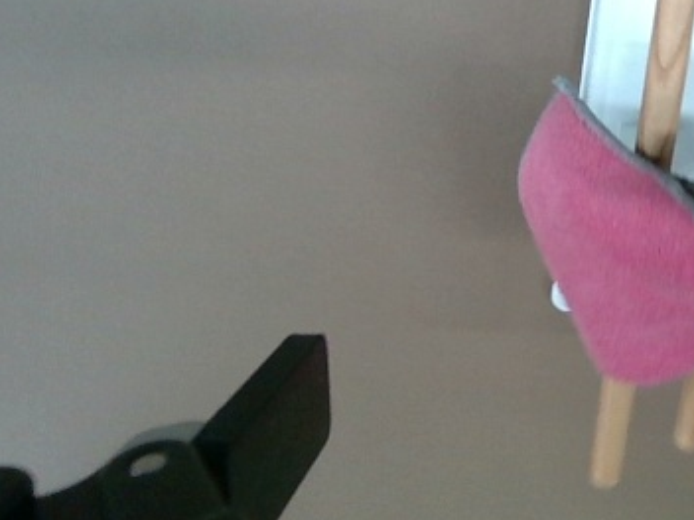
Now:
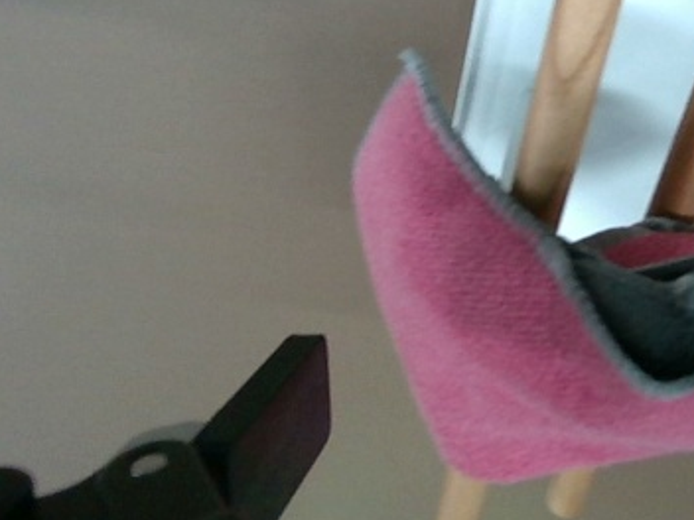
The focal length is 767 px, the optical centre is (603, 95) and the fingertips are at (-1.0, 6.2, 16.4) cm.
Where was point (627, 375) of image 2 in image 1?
out of view
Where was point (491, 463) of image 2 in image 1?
[635, 367]
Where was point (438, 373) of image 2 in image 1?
[595, 290]
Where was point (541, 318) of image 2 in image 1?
[664, 221]
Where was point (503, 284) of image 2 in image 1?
[638, 205]
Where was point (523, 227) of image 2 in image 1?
[647, 170]
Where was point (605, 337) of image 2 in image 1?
out of view
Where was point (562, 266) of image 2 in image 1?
[676, 188]
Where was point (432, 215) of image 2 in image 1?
[586, 173]
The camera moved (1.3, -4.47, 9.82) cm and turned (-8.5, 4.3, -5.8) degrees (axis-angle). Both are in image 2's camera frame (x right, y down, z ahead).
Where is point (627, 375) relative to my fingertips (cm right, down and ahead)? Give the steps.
Same point in image 1: out of view, so can't triangulate
Estimated depth ≈ 16.4 cm
Right of the camera = (x - centre x) * depth / focal length = (627 - 603) * 16.4 / 767 = 0.5 cm
Down from the camera = (y - centre y) * depth / focal length = (375 - 95) * 16.4 / 767 = 6.0 cm
From the fingertips = (right, down, depth) - fingertips = (0.5, 6.0, 16.4) - (-1.0, 6.2, 16.4) = (1.5, -0.2, 0.0) cm
If I closed now, would that point be between the fingertips? yes
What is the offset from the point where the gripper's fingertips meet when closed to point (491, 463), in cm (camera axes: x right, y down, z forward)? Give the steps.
Same point in image 1: (635, 367)
Lens distortion: small
Without the rotation = (635, 367) rotated by (8.5, -4.3, 5.8) degrees = (556, 244)
Disparity in y = 244 - 463 = -219 px
Pixels from centre = 244 - 95 = 149 px
Depth = (focal length * move down - pixels from centre * move ahead) / disparity = (767 * (-4.47) - 149 * 9.82) / (-219) = (-3428.49 - 1463.18) / (-219) = -4891.67 / (-219) = 22.3 cm
Right of the camera = (x - centre x) * depth / focal length = (491 - 603) * 22.3 / 767 = -3.3 cm
Down from the camera = (y - centre y) * depth / focal length = (463 - 95) * 22.3 / 767 = 10.7 cm
From the fingertips = (right, down, depth) - fingertips = (-3.3, 10.7, 22.3) - (-1.0, 6.2, 16.4) = (-2.3, 4.5, 5.9) cm
If I closed now, would that point be between the fingertips? no
